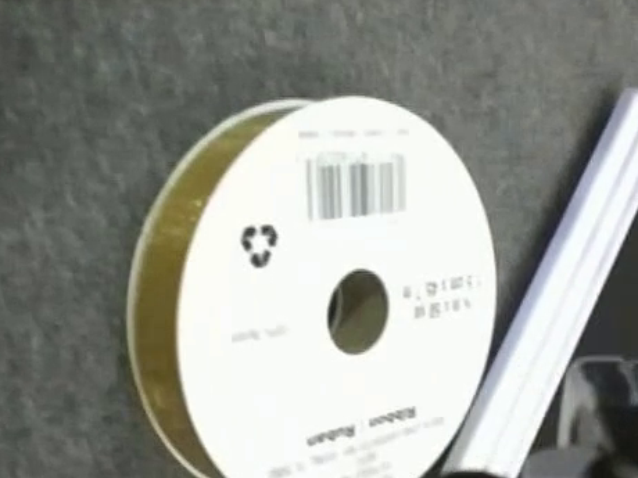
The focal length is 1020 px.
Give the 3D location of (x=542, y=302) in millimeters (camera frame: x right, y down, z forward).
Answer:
(70, 20, 313)

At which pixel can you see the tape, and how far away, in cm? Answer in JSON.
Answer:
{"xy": [307, 312], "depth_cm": 23.1}

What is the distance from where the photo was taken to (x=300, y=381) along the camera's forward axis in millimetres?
231

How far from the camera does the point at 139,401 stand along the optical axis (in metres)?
0.23

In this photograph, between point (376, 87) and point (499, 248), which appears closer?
point (376, 87)

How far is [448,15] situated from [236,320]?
0.391 feet

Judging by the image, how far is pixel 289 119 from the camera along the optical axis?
225 millimetres

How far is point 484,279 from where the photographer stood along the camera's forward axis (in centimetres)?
27.5

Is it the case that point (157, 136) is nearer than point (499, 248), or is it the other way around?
point (157, 136)

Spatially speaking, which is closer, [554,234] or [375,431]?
[375,431]

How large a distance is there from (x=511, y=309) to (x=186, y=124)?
5.19 inches

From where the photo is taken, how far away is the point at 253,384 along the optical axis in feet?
0.73

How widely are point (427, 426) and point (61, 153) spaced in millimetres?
113

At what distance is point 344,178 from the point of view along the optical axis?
0.24 metres

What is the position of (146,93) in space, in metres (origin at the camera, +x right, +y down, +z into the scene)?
(-0.036, -0.030, 0.226)

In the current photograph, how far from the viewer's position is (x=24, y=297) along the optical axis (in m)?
0.21

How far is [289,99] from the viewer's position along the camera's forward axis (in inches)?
9.93

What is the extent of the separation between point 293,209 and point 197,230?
0.02 meters
